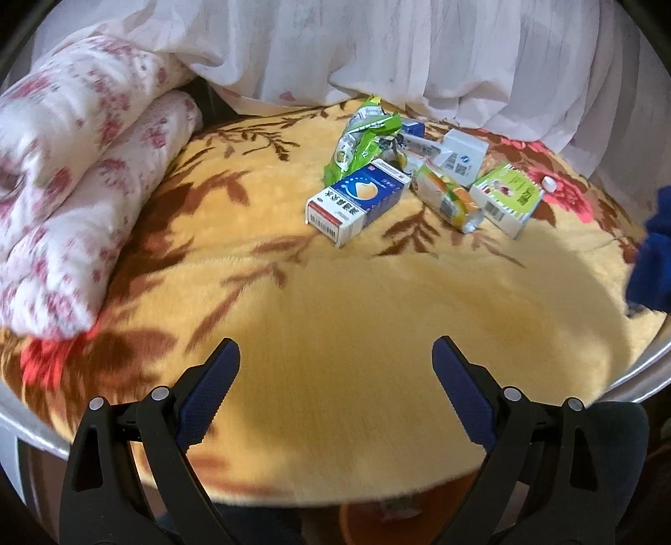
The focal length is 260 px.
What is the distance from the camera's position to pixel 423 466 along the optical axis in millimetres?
115

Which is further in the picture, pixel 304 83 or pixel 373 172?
pixel 304 83

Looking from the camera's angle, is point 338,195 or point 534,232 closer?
point 338,195

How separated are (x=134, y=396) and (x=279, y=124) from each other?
51.7 cm

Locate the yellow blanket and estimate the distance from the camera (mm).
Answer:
(377, 301), 184 mm

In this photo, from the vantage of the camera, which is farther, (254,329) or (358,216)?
(358,216)

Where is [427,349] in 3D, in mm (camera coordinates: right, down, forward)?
(59, 50, 157)

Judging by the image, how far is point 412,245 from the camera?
0.248 m

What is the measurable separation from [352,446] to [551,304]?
0.208 metres

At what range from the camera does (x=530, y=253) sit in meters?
0.244

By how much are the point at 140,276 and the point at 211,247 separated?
84mm

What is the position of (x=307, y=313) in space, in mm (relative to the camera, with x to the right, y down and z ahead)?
(-20, 28, 176)

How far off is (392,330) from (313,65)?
512mm

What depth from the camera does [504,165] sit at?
322 millimetres

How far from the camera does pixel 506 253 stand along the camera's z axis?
24.4cm

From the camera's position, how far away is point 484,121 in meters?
0.477

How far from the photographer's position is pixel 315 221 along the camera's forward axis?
0.249 metres

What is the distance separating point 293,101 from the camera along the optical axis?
1.523 feet
